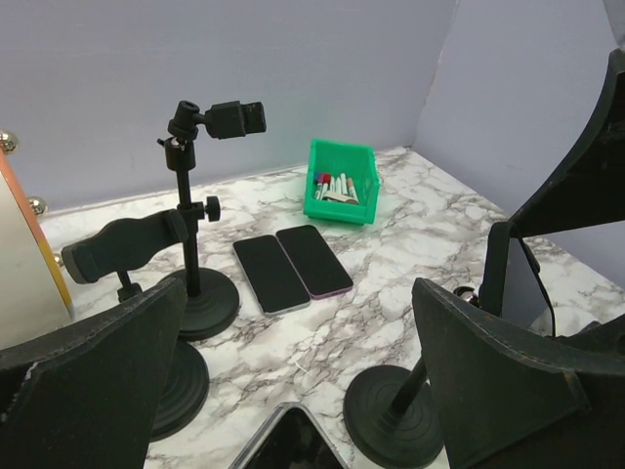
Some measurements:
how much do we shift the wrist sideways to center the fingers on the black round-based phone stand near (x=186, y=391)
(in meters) left by 0.125 meters
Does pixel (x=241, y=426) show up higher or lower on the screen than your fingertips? lower
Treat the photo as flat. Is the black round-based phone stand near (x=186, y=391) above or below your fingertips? below
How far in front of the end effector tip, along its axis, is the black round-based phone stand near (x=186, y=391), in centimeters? 4.8 centimeters
